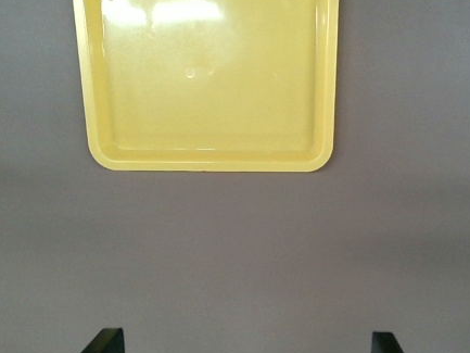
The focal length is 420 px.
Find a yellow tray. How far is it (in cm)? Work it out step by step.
Position in the image: (207, 59)
Endpoints: (80, 66), (335, 66)
Size in the image = 335 - 80 = 255 px
Real size ≈ 33.2 cm
Depth = focal length × real size / size in the image = 420 × 33.2 / 255 = 54.7 cm
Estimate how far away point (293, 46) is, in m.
0.557
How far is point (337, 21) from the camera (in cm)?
52.8
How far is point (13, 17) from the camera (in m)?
0.553
